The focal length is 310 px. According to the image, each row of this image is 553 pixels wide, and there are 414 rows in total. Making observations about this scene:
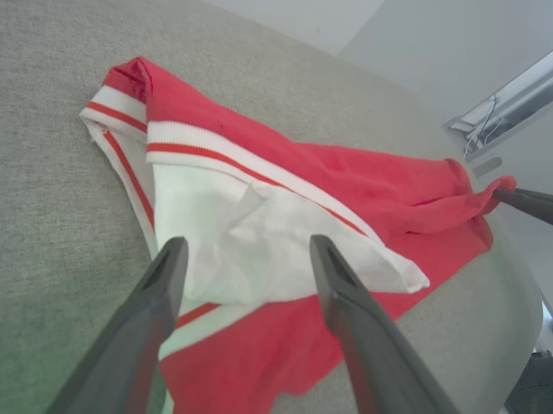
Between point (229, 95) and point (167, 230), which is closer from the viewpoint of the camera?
point (167, 230)

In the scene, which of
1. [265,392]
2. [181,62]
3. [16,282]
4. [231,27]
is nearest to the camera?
[16,282]

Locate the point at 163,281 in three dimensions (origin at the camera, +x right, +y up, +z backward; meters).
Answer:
(-0.030, -0.020, -0.083)

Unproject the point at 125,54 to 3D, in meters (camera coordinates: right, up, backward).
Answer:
(-0.096, 0.098, -0.187)

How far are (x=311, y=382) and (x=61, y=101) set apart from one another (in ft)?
0.637

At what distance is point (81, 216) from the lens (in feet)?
0.422

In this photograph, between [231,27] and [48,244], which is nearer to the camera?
[48,244]

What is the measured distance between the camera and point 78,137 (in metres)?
0.143

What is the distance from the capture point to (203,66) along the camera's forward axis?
0.229 m

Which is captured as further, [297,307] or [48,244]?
[297,307]

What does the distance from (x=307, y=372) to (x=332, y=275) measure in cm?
10.6

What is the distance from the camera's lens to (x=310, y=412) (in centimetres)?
16.7

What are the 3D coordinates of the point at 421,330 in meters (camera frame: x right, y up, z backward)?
(0.112, -0.095, -0.250)

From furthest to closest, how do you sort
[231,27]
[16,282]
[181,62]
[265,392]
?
[231,27]
[181,62]
[265,392]
[16,282]

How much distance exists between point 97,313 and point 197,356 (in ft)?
0.143

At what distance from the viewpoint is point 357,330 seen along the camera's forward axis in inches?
2.87

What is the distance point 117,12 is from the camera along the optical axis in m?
0.204

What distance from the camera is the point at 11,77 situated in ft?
0.448

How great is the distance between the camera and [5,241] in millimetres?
109

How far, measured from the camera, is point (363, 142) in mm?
328

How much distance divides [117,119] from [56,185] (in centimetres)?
4.3

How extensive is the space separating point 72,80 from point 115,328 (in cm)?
14.9

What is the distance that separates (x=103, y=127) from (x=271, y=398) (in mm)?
152
